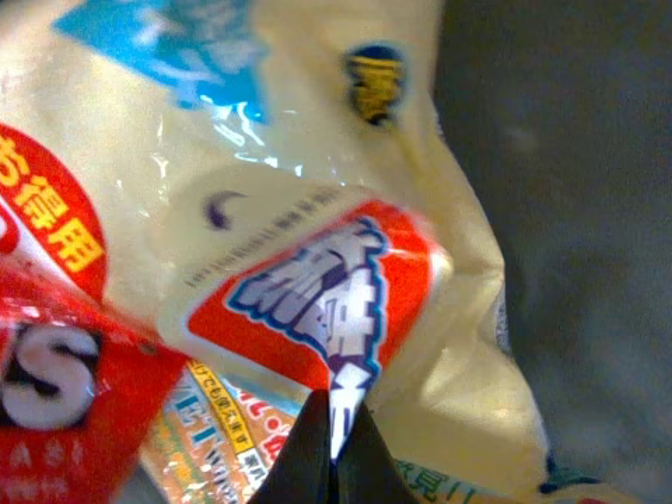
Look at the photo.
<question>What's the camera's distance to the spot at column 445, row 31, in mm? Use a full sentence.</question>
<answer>From the lens, the spot at column 445, row 31 is about 120 mm away.</answer>
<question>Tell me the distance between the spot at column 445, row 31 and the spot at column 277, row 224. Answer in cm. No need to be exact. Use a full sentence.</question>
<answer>The Euclidean distance from the spot at column 445, row 31 to the spot at column 277, row 224 measures 7 cm.</answer>
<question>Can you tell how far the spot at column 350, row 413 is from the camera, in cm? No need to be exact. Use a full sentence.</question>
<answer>Seen from the camera, the spot at column 350, row 413 lies at a depth of 8 cm.</answer>
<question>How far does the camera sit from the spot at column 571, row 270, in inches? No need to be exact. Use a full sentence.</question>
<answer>The spot at column 571, row 270 appears at a camera distance of 6 in.</answer>
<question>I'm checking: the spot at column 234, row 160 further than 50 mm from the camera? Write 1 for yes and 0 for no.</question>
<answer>1</answer>
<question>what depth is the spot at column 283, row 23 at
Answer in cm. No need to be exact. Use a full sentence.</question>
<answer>In this image, the depth of the spot at column 283, row 23 is roughly 11 cm.</answer>
